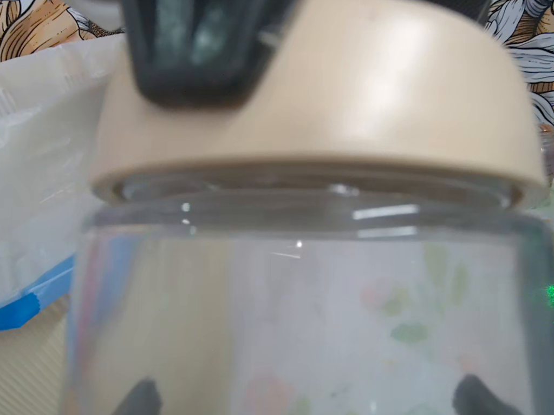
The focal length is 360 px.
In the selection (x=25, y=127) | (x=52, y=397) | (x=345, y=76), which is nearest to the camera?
(x=345, y=76)

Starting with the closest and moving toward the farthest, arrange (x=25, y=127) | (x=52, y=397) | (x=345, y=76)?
(x=345, y=76) → (x=25, y=127) → (x=52, y=397)

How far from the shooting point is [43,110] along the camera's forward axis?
0.18m

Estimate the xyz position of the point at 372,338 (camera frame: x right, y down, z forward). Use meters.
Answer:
(0.013, 0.016, 0.048)

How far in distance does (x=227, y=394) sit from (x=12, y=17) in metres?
0.66

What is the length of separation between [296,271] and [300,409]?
17 mm

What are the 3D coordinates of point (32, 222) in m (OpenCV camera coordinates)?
(-0.113, 0.006, 0.183)

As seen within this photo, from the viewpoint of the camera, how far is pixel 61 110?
7.18 inches

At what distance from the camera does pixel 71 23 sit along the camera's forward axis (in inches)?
23.42

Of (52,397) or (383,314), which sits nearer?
(383,314)

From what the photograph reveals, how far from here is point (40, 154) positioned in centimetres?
18.0

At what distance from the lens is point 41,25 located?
56.3cm

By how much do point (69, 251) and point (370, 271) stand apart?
0.19m

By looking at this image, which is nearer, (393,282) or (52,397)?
(393,282)

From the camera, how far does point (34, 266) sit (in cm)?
18.8

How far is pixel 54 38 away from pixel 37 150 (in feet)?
1.67

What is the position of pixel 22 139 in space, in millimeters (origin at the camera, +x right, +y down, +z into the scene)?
(-112, -29, 174)

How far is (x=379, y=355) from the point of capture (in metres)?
0.05

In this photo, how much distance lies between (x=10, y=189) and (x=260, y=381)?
17.2cm

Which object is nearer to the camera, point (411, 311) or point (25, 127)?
point (411, 311)

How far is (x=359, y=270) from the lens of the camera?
4.8 cm

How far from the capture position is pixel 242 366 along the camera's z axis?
0.05 meters
